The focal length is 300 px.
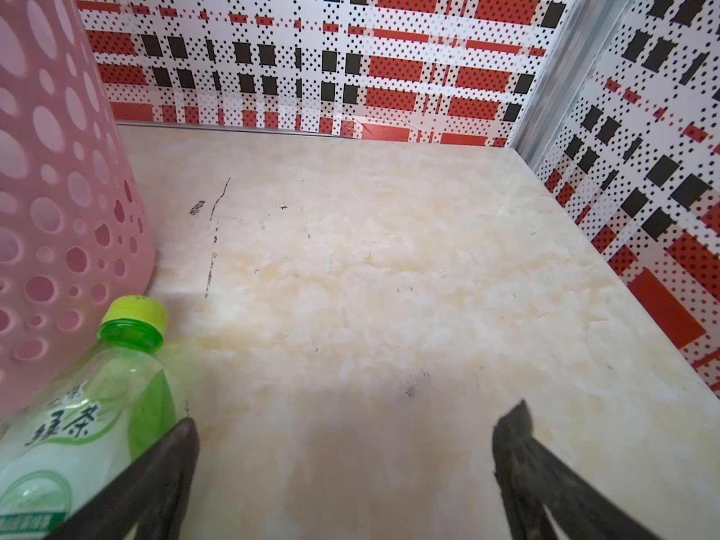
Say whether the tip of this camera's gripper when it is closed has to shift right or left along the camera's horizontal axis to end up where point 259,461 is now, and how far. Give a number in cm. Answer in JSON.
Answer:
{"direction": "left", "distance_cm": 4.8}

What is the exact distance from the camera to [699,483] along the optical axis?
0.189 m

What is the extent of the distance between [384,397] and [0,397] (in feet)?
0.662

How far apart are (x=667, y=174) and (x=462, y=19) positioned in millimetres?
259

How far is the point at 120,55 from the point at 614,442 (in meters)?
0.592

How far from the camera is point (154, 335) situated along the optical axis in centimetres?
14.6

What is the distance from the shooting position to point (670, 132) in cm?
28.9

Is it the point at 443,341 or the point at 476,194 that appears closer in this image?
the point at 443,341

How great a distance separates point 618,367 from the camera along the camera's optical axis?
233 mm

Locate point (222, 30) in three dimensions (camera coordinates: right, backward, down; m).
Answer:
(-0.166, -0.348, -0.268)

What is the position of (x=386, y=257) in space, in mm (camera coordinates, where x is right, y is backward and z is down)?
(23, -270, -11)

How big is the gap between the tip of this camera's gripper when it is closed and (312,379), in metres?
0.101

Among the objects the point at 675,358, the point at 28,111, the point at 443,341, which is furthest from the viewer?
the point at 675,358

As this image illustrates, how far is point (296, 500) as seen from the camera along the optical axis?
15.2cm

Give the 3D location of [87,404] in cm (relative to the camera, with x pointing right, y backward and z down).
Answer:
(-9.9, -10.4, 4.6)

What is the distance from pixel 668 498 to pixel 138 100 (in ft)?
2.017

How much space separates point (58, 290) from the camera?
133 millimetres

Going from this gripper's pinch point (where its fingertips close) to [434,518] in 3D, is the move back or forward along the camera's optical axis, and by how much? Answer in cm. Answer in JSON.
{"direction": "forward", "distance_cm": 6.2}

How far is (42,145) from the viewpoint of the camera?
0.352ft

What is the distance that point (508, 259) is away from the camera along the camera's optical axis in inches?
11.43

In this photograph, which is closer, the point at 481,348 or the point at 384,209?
the point at 481,348

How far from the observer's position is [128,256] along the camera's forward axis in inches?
6.54

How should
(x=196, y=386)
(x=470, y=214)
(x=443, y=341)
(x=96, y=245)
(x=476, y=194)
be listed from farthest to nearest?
(x=476, y=194) > (x=470, y=214) > (x=443, y=341) > (x=196, y=386) > (x=96, y=245)

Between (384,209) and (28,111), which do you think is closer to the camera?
(28,111)

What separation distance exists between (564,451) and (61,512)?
0.236 meters

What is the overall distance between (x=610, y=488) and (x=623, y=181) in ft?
0.929

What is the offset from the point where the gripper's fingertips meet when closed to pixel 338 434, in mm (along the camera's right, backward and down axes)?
(-7, -79, 39)
